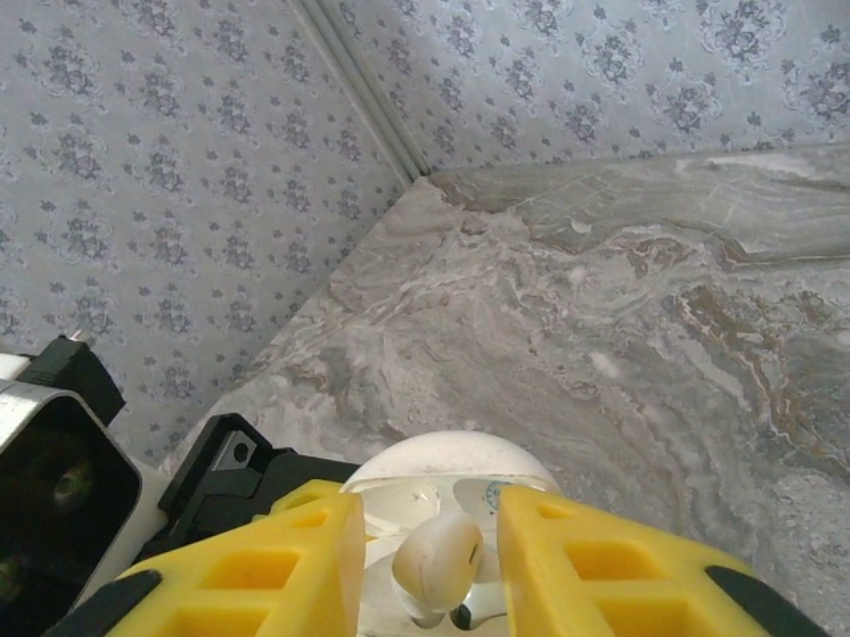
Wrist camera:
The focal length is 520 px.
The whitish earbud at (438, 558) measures 1.7cm across.
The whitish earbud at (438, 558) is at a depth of 8.3cm.
